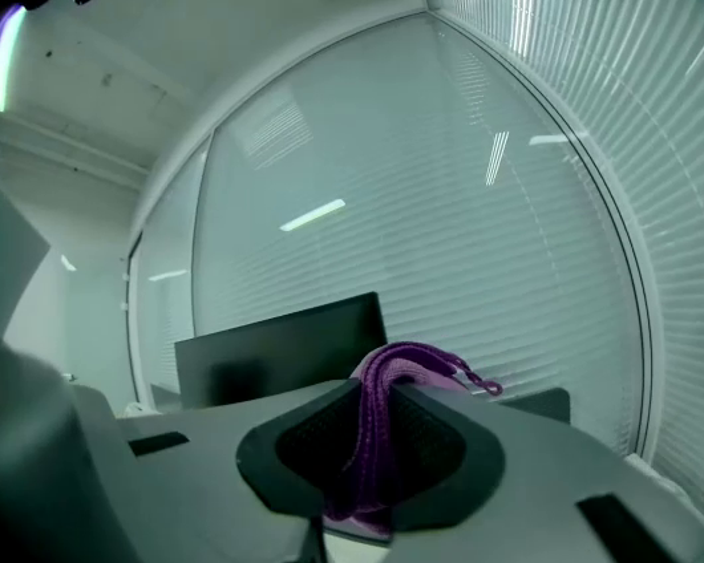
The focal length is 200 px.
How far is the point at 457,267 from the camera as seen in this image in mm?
335

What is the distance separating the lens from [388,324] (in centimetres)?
38.6

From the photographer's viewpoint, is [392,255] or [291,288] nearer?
[392,255]

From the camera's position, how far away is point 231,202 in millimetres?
671

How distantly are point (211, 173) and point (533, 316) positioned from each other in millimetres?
1256

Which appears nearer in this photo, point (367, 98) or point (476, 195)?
point (476, 195)

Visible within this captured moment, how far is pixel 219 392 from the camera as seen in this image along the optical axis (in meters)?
0.33

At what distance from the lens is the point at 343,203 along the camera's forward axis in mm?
456

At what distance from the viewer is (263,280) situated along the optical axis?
1.791 ft

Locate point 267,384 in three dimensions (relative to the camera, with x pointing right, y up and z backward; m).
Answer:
(-0.125, -0.148, -0.269)

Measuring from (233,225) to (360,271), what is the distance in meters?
0.52

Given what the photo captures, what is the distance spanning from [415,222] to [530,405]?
38.6 centimetres

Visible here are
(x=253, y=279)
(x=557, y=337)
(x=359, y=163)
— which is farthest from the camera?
(x=253, y=279)

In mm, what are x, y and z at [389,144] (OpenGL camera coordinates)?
(83, 329, -417)

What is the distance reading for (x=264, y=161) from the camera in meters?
0.62

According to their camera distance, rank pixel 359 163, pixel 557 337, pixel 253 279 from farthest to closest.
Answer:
pixel 253 279 > pixel 359 163 > pixel 557 337

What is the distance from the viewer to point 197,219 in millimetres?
788

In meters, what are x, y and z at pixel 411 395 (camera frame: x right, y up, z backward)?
(0.027, -0.055, -0.086)

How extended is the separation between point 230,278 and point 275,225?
0.24 metres

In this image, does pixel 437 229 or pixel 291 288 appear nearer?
pixel 437 229

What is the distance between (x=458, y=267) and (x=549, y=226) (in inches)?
7.50

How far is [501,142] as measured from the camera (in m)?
0.30

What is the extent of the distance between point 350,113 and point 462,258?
1.704 ft
